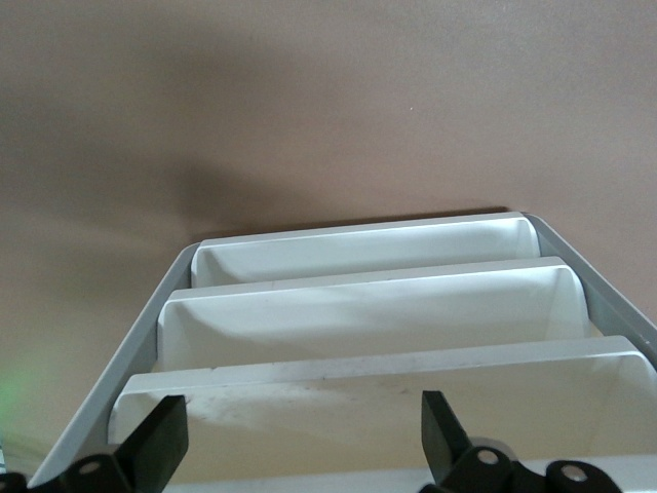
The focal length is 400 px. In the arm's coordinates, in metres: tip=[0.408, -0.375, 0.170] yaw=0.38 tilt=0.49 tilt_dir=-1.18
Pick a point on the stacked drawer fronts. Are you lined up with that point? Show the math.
Stacked drawer fronts: pixel (370, 308)
Going straight down, the gripper lands at: (315, 208)
Gap right in the image ≈ 0.035 m
Gap up in the image ≈ -0.028 m
Image right, in the arm's axes = (cos(yaw), sin(yaw)) = (cos(0.38), sin(0.38)) = (0.929, 0.371)
Image up, in the arm's axes = (-sin(yaw), cos(yaw)) = (-0.371, 0.929)
Move = gap right × image right + gap up × image up = 0.035 × (0.929, 0.371) + (-0.028) × (-0.371, 0.929) = (0.043, -0.013) m
Goal = tip + move = (0.408, -0.375) + (0.043, -0.013) = (0.451, -0.388) m
Length of the move = √(0.043² + (-0.013)²) = 0.045 m
Lined up (within 0.02 m)? 0.045 ≥ 0.02, so no
